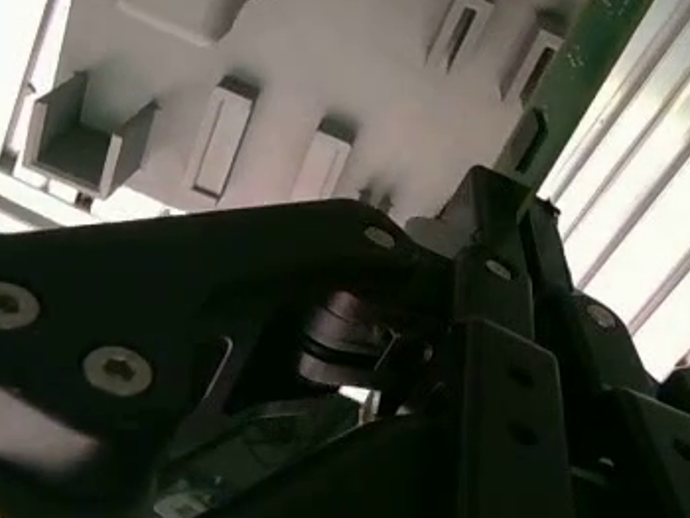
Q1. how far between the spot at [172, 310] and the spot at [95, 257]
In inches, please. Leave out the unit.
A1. 0.4

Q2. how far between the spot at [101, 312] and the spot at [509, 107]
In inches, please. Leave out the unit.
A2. 11.5

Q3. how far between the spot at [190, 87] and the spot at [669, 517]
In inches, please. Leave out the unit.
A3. 12.7

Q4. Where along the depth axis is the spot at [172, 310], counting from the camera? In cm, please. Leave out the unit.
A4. 8.5

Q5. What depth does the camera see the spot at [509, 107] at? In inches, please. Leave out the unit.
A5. 13.6

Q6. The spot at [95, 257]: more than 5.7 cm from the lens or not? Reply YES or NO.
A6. YES

